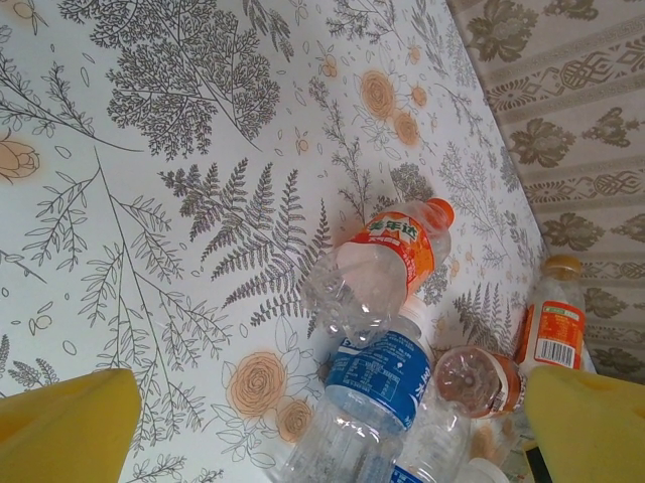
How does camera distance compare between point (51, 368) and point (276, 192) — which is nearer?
point (51, 368)

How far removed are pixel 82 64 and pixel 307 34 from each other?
15.0 cm

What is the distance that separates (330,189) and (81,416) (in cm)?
22.9

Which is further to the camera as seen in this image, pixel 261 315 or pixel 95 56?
pixel 261 315

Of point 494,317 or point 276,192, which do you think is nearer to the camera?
point 276,192

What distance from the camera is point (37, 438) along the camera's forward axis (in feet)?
0.205

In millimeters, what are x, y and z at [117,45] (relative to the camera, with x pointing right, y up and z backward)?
(-106, 100, -198)

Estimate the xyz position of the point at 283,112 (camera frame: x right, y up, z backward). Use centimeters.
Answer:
(-2.8, 8.7, -26.1)

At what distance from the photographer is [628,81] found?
1.245 feet

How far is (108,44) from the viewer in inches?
7.68

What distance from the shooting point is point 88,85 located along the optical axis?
18.9cm

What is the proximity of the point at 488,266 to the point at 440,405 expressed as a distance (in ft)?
0.575

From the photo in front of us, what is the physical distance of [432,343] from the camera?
0.360m

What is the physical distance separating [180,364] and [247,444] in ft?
0.225

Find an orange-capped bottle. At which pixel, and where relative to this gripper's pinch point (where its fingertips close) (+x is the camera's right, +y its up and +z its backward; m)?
(378, 267), offset (0.029, 0.019, -0.140)

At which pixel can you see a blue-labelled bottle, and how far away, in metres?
[372,387], 0.232 metres

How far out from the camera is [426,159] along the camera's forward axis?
0.359 m

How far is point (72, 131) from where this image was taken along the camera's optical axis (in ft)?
0.605

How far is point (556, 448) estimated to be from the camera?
0.276ft
